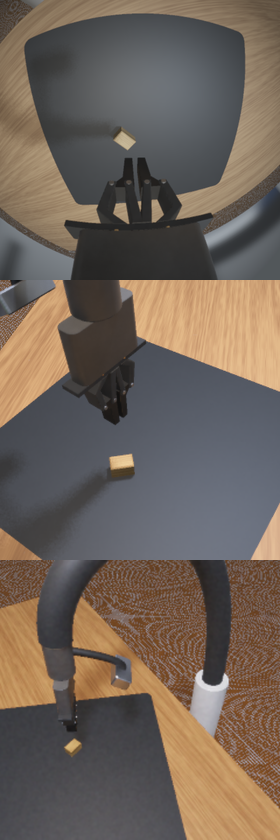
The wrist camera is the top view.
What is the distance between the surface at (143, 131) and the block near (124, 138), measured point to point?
0.041 m.
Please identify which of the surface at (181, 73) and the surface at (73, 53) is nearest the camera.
The surface at (73, 53).
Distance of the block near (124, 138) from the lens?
0.225 m.
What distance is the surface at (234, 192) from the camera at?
0.423 m.
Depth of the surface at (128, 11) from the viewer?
0.145 m.
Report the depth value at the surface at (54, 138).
0.228 m.
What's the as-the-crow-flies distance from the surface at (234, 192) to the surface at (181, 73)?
0.482 m.
